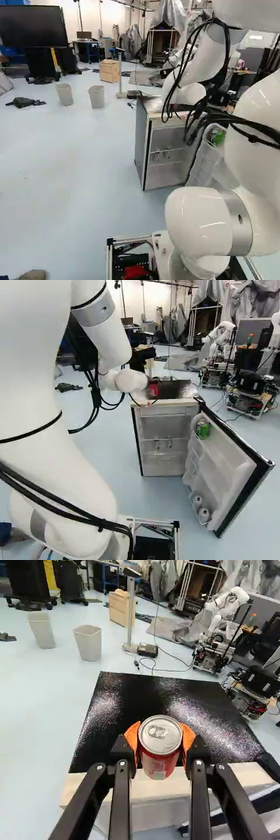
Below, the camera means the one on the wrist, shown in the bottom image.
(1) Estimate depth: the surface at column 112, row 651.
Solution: About 94.3 inches from the camera.
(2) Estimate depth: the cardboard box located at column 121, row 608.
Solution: About 120.8 inches from the camera.
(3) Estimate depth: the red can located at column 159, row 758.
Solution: About 5.7 inches from the camera.
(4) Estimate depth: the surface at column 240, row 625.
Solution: About 63.4 inches from the camera.
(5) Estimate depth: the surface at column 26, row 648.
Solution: About 85.7 inches from the camera.
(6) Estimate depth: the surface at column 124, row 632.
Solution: About 122.9 inches from the camera.
